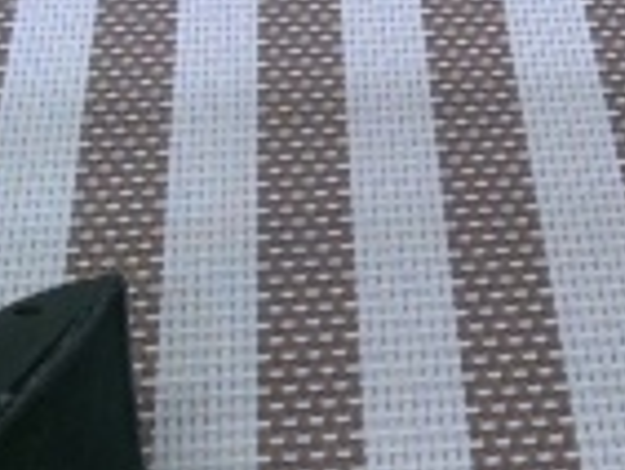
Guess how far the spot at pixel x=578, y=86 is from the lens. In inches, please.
4.9 inches
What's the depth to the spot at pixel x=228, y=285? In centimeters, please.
11.3 centimeters
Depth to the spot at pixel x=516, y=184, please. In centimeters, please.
11.7 centimeters
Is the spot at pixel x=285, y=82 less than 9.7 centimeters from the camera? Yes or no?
no
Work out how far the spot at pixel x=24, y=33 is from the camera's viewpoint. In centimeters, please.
13.7 centimeters
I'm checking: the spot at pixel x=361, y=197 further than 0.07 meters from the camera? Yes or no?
yes
